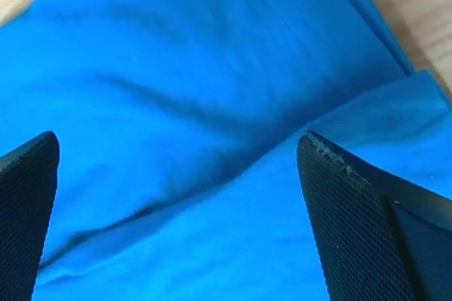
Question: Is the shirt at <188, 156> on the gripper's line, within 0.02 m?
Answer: no

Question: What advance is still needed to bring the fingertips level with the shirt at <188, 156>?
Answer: 0.02 m

